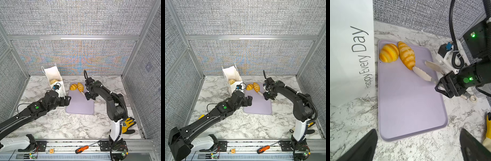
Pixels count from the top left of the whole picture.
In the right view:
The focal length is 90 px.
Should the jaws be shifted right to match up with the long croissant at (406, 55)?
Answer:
nope
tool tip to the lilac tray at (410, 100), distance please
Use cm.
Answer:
25.8cm
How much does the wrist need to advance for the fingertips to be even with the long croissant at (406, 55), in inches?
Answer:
12.7in
